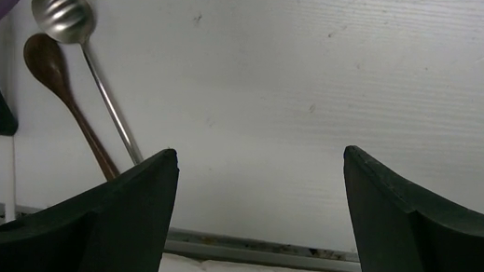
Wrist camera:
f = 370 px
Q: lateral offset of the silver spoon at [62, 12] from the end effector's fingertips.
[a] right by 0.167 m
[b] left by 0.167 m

[b] left by 0.167 m

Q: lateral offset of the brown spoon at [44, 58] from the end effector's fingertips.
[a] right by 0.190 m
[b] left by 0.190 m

[b] left by 0.190 m

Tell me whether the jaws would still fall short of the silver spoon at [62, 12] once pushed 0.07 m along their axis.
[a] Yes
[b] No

[a] Yes

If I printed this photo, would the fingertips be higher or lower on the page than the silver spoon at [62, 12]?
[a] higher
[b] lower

[b] lower

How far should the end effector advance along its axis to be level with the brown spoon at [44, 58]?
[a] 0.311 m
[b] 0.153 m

[b] 0.153 m

